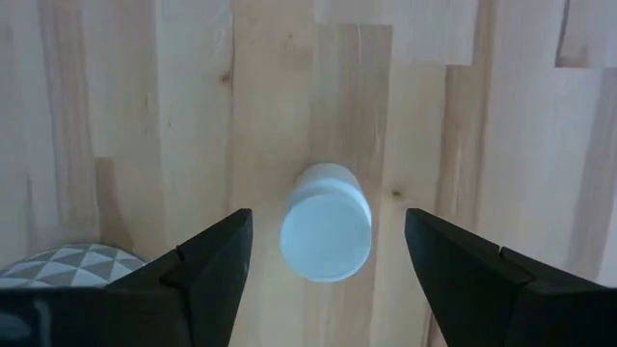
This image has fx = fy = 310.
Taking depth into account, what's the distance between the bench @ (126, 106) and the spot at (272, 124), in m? 0.089
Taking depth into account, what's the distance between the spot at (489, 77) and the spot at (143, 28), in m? 0.197
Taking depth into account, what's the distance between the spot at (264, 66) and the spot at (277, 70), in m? 0.007
